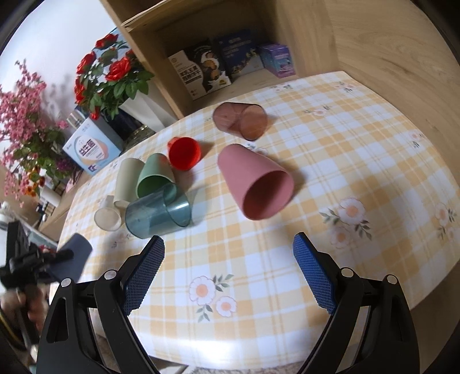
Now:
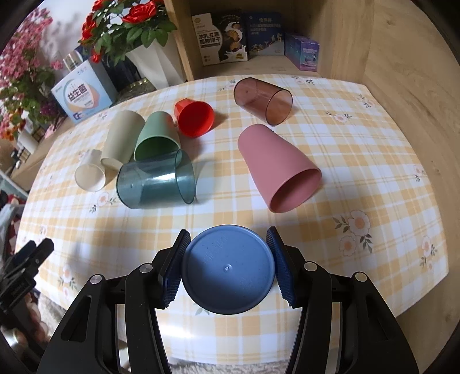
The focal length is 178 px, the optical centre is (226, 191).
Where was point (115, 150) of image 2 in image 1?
[124, 193]
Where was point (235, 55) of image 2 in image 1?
[218, 83]
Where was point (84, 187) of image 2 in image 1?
[105, 228]
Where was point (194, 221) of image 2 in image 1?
[192, 241]
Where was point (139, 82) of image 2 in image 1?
[141, 128]
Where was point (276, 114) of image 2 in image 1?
[255, 130]
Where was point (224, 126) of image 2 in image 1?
[212, 153]
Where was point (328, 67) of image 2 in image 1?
[302, 66]
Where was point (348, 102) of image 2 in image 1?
[327, 94]
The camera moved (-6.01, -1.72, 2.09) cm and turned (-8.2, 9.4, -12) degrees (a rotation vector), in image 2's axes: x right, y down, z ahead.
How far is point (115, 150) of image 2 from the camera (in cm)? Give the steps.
Same point in image 1: (124, 193)
Lens distortion: too large to triangulate
Depth ≈ 25.4 cm
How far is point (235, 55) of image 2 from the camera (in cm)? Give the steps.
Same point in image 1: (218, 83)
Lens distortion: too large to triangulate
Depth ≈ 52.1 cm
